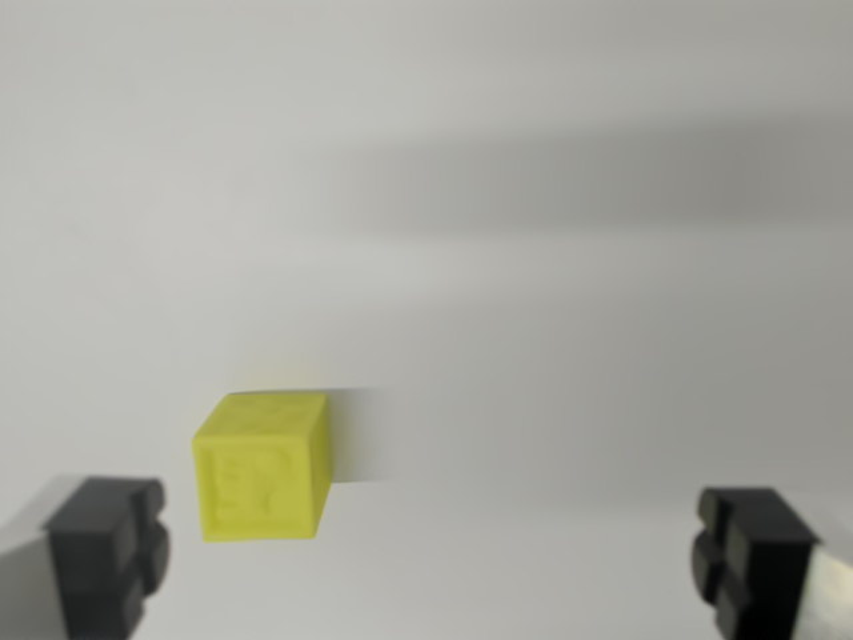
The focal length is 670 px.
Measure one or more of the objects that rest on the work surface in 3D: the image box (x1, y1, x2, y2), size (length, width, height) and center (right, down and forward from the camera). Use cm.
- yellow cube: [193, 392, 332, 541]; [5.8, 5.8, 5.0]; [-7.9, 7.1, 34.5] cm

